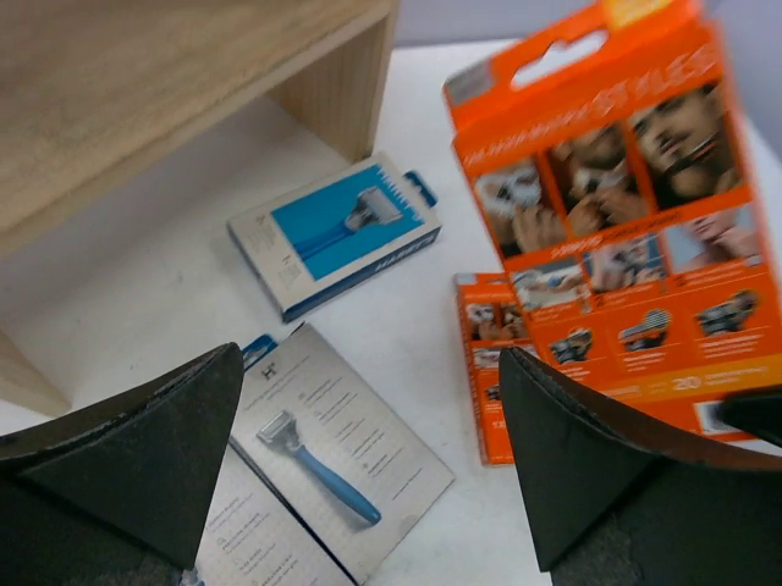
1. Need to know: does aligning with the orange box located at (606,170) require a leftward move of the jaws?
No
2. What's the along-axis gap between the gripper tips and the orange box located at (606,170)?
About 0.076 meters
